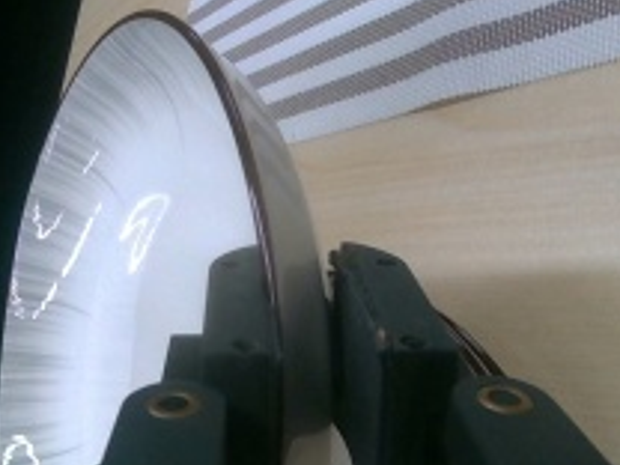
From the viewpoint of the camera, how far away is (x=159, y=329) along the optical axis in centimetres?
19.6

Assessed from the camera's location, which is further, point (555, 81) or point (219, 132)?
point (555, 81)

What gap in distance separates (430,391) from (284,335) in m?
0.020

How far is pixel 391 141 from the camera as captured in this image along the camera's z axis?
0.263 metres

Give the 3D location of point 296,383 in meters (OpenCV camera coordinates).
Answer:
(-0.002, 0.020, 0.085)

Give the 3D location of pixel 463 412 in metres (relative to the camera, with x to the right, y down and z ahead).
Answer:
(0.016, 0.020, 0.072)

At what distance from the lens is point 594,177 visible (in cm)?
19.8

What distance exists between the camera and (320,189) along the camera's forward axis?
290 mm

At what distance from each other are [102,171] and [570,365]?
0.499 ft

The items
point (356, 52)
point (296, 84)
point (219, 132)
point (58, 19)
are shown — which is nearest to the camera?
point (219, 132)

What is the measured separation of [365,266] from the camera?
0.100 meters

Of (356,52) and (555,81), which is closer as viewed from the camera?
(555,81)

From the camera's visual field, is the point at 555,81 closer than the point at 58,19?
Yes

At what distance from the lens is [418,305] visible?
88 mm

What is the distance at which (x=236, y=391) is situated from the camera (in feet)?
0.249

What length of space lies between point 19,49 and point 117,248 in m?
1.273

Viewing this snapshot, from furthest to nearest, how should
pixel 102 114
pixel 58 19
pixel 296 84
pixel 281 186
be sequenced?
pixel 58 19 → pixel 296 84 → pixel 102 114 → pixel 281 186

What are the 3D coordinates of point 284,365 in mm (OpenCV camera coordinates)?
(-3, 17, 81)

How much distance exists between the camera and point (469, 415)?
7.1 centimetres

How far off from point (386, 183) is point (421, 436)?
18.7 cm

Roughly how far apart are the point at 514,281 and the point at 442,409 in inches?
5.45

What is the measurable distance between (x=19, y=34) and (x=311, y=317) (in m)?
1.408

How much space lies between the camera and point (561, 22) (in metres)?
0.218
